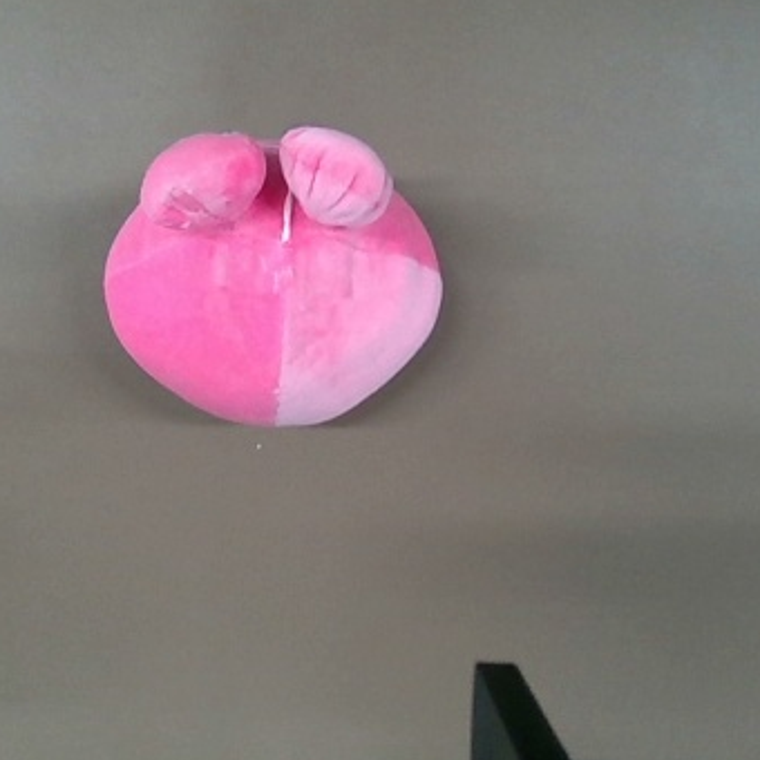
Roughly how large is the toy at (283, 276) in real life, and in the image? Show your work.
Real size: about 18.7 cm
Edges: (106, 276), (439, 276)
Size in the image = 439 - 106 = 333 px
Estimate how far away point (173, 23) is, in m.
0.53
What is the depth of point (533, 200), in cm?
54.3
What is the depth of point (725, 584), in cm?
57.9
